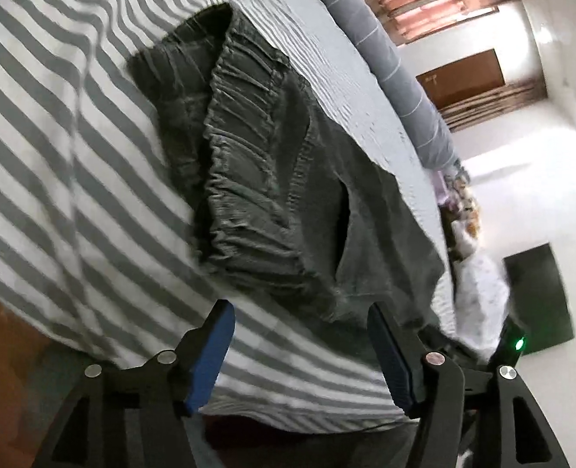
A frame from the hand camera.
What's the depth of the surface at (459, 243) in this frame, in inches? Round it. 73 inches
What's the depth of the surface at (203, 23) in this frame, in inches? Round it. 6 inches
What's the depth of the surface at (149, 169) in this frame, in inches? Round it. 5 inches
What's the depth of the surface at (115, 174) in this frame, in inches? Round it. 4 inches
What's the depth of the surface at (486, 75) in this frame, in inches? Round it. 97 inches
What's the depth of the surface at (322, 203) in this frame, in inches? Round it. 9 inches
